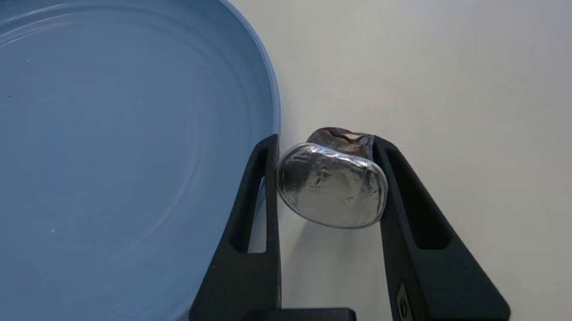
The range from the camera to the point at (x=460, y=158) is 0.158 m.
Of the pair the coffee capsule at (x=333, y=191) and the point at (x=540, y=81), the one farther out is the point at (x=540, y=81).
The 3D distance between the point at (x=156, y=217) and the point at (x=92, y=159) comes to 0.044 m.
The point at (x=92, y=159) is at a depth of 0.159 m.
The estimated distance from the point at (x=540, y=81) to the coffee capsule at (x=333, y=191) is 0.156 m.
